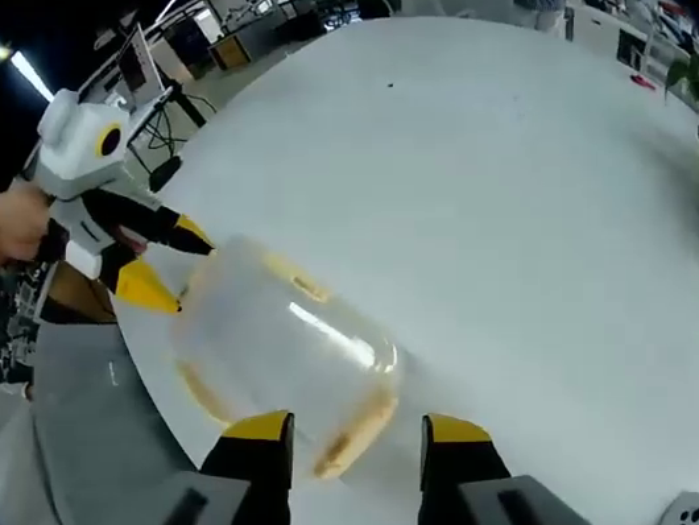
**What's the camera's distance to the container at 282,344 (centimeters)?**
Somewhere near 24.1 cm.

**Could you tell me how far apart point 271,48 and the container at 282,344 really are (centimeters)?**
They're about 551.6 cm apart.

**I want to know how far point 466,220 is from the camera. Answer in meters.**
Around 0.242 m.

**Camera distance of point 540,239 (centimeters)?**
Looks like 21.0 cm.

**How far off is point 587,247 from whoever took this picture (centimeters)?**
18.9 cm, roughly.

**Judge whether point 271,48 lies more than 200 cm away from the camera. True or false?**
True.

